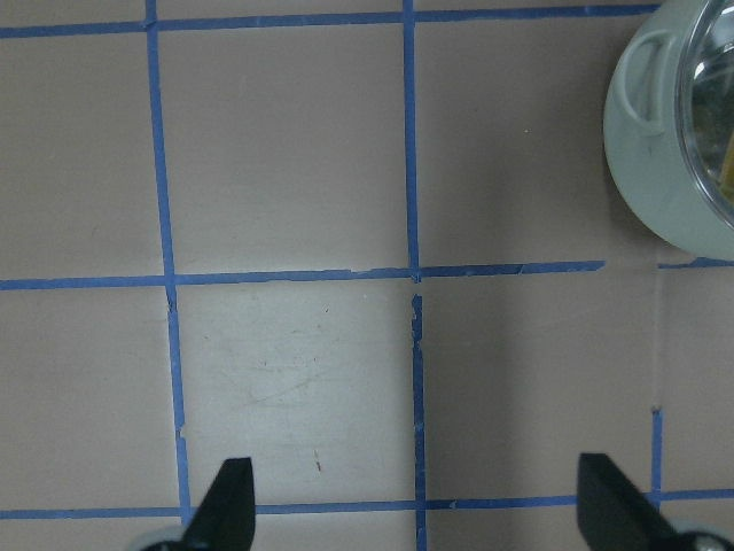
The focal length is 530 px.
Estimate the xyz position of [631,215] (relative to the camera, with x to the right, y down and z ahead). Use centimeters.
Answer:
(25.3, -6.0, 51.5)

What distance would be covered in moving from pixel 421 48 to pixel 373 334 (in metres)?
0.28

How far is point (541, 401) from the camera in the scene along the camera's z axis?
0.54m

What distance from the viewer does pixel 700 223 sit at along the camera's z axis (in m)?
0.41

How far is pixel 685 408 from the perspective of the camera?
1.756 feet

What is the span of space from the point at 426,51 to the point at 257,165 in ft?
0.63

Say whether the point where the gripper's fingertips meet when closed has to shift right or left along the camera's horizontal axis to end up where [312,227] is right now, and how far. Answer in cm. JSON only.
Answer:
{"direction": "left", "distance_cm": 6.8}

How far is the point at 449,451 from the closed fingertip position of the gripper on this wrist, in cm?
40.4

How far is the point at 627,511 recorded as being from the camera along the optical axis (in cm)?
11.6

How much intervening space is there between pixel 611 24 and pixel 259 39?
0.33 meters

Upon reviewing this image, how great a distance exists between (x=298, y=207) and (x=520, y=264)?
223 millimetres

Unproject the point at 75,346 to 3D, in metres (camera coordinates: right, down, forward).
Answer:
(-0.295, 0.068, 0.531)

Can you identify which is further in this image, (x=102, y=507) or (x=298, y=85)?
(x=102, y=507)

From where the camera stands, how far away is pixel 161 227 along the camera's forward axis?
1.700 ft

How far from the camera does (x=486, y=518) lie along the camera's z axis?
21.58 inches

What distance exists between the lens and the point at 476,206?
51.5cm

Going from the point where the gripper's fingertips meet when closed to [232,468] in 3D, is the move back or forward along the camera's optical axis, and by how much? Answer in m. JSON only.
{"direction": "back", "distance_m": 0.023}

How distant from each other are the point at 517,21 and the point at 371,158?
0.611 ft

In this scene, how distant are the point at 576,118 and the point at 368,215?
217 mm

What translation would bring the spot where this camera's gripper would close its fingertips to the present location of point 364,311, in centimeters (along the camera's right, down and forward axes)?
(-1.8, -2.4, 36.5)

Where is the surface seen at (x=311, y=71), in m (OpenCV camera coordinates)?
(-0.055, -0.194, 0.502)

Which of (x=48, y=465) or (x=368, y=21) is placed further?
(x=48, y=465)

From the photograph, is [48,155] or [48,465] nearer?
[48,155]

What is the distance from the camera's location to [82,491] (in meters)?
0.55

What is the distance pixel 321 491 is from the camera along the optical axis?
54.5cm
